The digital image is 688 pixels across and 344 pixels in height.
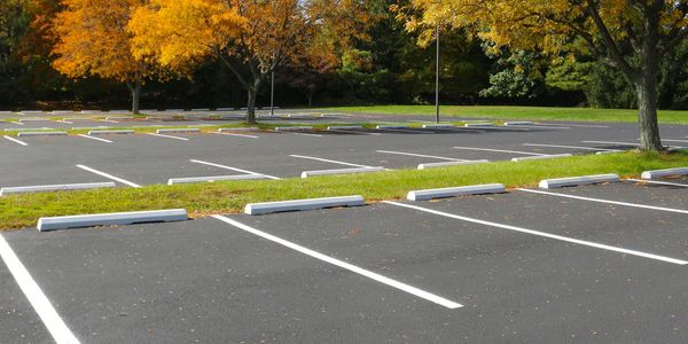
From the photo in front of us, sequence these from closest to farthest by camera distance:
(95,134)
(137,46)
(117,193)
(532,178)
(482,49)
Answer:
(117,193) → (532,178) → (95,134) → (137,46) → (482,49)

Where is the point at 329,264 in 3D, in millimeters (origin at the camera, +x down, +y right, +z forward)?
(853, -132, 6332)

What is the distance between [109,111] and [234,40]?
16.8 meters

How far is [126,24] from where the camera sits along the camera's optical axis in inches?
1266

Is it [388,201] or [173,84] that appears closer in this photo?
[388,201]

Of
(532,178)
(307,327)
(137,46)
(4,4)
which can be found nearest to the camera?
(307,327)

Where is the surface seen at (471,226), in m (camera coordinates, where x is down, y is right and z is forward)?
(0.64, 1.51, 8.07)

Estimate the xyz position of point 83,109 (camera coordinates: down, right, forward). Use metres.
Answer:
(-4.14, -17.29, 45.44)

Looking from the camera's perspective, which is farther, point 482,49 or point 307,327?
point 482,49

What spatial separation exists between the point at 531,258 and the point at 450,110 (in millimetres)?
35800

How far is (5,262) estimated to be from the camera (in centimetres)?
622

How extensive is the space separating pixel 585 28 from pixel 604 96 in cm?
2909

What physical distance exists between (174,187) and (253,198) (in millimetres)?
1469

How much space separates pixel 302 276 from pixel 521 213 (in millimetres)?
4020

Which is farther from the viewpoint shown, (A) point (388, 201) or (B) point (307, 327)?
(A) point (388, 201)

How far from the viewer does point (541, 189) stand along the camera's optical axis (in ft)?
35.7

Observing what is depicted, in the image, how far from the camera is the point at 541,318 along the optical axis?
15.9 feet

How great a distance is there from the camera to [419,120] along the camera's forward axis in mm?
32375

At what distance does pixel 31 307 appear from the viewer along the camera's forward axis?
196 inches

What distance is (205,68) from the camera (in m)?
50.6

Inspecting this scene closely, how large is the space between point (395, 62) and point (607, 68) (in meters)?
17.1

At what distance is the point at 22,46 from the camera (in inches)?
1709

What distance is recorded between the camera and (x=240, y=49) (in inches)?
1100
